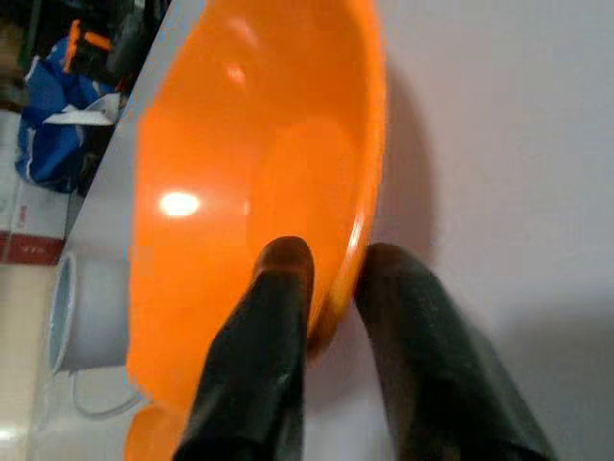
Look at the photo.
- In terms of distance from the camera, by what margin does pixel <459, 107> exceed pixel <603, 180>? Give it in cm. No need to be exact.
- 3 cm
- In terms of distance from the camera, by what margin does pixel <74, 153> exceed pixel <237, 158>? Give it in cm. No need to be exact.
- 51 cm
- In terms of distance from the camera, by what margin does pixel <112, 53> exceed pixel <573, 148>? Give it in cm. No need to be exact.
- 48 cm
- distance camera pixel <564, 67>
Give it in cm. No need to be exact.
- 11 cm
